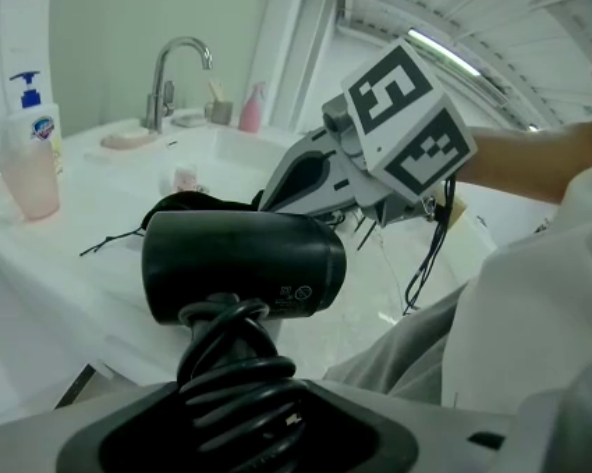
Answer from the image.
Distance of the hair dryer at x=243, y=267 from camera < 8 cm? True or false?
Answer: False
Work out how far the white counter at x=73, y=273 is from the camera's viewpoint. I need it in cm. Just the number.
Answer: 13.2
Can you tell if the surface at x=354, y=245 is more than 100 cm away from the camera? True or false?
Answer: True
Is the surface at x=208, y=295 in front of the surface at x=389, y=207, as seen from the camera? True or false?
Answer: True
